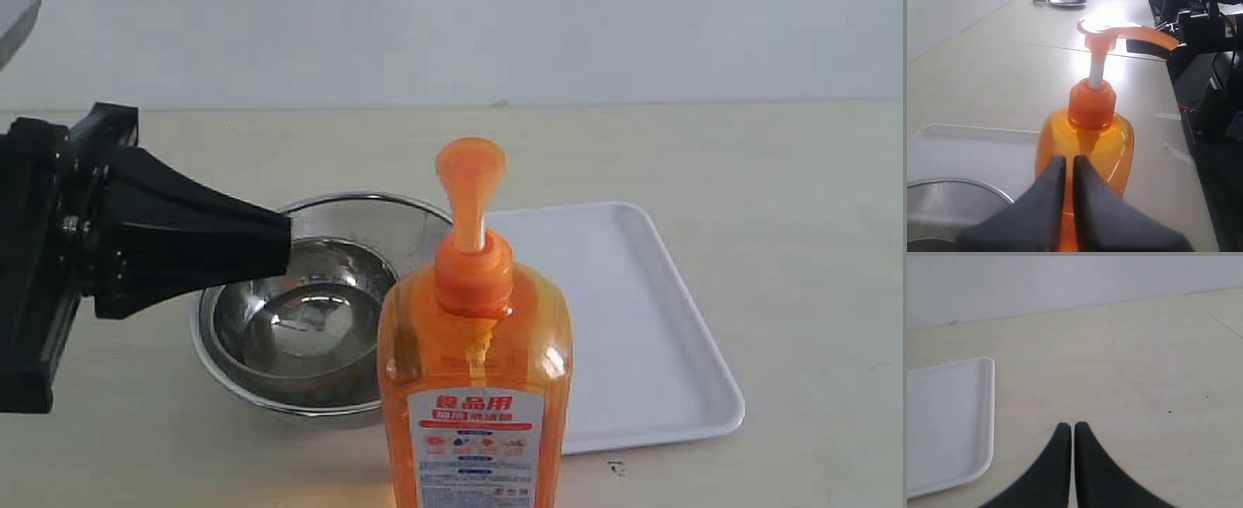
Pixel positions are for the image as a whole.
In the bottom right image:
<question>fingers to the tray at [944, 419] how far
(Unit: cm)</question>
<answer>31.0 cm</answer>
